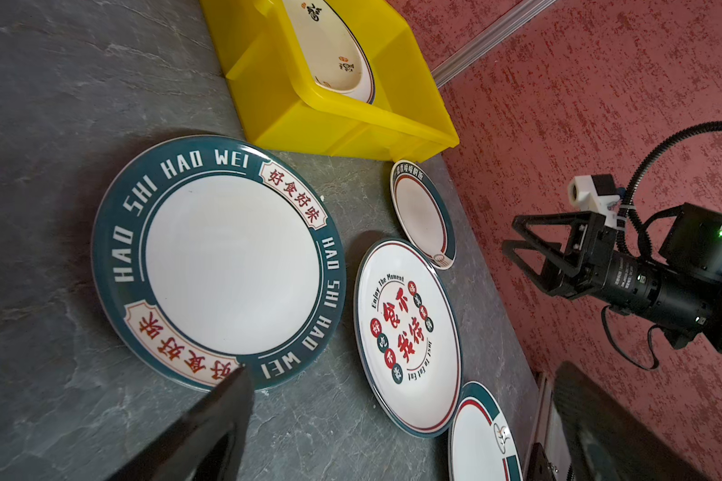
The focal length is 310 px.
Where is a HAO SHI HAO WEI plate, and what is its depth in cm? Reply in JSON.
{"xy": [218, 250], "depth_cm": 22.5}
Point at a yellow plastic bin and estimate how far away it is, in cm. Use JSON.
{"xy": [296, 116], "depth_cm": 26.7}
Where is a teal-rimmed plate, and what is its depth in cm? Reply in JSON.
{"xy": [421, 211], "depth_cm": 52.5}
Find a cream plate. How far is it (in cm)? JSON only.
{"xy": [484, 459], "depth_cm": 39.1}
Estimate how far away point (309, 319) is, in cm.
25.9
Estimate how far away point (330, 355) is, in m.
0.27
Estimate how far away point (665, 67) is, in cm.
61.0
